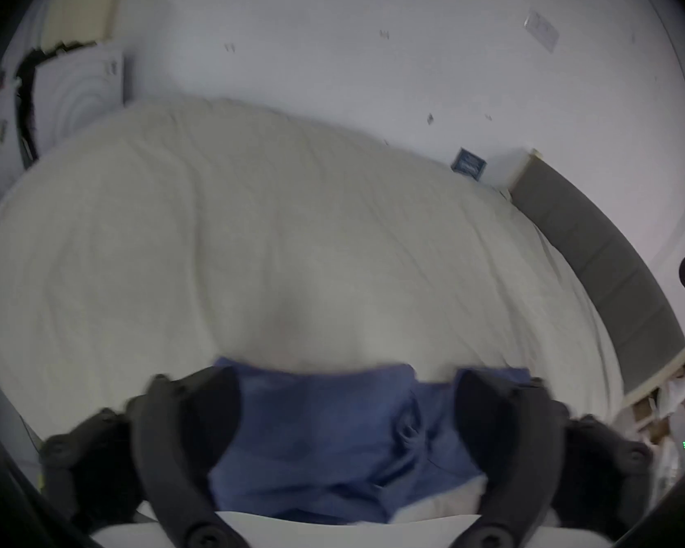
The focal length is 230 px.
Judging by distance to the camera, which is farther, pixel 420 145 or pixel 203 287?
pixel 420 145

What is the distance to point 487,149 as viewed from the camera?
944 mm

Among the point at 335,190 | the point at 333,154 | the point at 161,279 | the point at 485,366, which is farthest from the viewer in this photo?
the point at 333,154

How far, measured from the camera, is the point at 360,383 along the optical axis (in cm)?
22.7

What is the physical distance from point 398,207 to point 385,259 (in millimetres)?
186

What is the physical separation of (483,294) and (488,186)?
93.6 cm

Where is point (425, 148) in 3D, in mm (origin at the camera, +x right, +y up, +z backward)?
(406, 611, -985)

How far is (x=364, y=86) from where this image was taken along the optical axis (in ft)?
2.566

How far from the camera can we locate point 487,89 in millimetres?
714

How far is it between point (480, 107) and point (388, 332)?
3.808 ft

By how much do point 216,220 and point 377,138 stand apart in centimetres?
91.7

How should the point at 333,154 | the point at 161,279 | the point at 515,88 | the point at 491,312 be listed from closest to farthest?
the point at 161,279
the point at 491,312
the point at 333,154
the point at 515,88

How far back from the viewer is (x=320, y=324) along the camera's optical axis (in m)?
0.276

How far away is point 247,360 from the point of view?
22.2cm

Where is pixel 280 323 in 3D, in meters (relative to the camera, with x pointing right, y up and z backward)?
(-0.071, -0.057, -0.261)

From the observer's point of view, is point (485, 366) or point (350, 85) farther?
point (350, 85)

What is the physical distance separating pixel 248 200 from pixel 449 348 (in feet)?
1.313

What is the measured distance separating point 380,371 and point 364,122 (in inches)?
40.80

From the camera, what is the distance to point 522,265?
0.538 m

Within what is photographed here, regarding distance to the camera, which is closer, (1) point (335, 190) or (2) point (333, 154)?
(1) point (335, 190)

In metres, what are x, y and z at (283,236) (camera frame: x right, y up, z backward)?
(-0.089, 0.056, -0.343)

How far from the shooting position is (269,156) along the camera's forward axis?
490 mm

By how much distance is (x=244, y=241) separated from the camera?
1.028 feet
